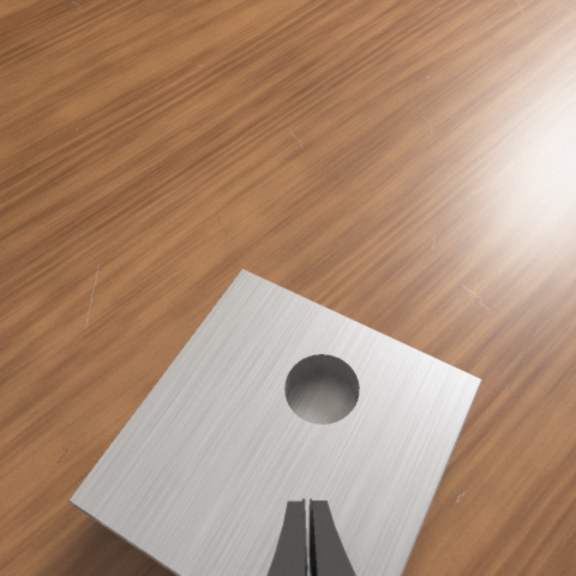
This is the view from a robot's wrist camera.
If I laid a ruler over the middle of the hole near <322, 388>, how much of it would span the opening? 1 in.
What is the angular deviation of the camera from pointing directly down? 33 degrees.
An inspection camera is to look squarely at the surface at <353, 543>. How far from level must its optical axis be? 90 degrees.
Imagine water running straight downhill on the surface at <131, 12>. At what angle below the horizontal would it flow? 0 degrees.
